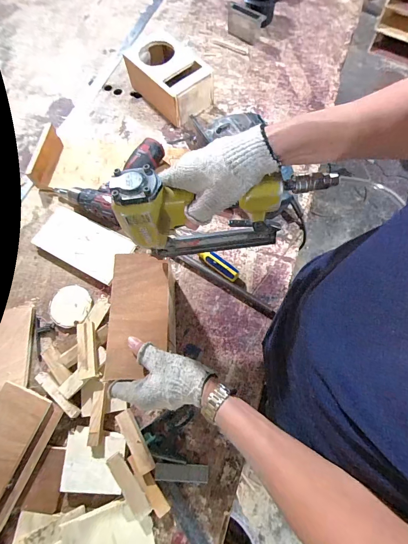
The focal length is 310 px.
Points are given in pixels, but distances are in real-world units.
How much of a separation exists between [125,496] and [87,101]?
87.8 cm

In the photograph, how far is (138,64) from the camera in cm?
71.6

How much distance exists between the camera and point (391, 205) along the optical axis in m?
1.508

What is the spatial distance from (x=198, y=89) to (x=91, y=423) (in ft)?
2.377

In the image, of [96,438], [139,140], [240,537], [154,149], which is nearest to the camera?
[96,438]

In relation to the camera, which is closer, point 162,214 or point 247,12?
point 162,214

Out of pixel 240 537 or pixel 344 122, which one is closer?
pixel 344 122

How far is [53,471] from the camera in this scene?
0.498 m

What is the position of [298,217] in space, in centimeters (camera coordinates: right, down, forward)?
(20.3, -11.6, 65.6)

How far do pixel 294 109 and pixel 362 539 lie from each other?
0.809 meters

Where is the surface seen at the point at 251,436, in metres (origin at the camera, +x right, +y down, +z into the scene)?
(0.056, 0.194, 0.360)

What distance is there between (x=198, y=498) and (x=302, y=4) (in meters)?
1.244

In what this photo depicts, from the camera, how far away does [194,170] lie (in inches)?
13.31

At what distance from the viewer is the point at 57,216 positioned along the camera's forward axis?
2.190ft

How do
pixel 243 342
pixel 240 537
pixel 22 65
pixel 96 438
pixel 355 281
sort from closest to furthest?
pixel 355 281, pixel 96 438, pixel 243 342, pixel 22 65, pixel 240 537

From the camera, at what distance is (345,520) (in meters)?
0.286

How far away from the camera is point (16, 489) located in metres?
0.473

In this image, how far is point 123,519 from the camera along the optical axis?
459 mm

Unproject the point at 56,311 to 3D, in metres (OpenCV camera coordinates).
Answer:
(-0.284, 0.076, 0.586)

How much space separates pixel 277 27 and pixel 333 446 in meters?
1.040

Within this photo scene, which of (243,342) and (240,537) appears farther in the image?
(240,537)

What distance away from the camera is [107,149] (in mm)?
734

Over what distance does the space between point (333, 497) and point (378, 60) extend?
86.76 inches
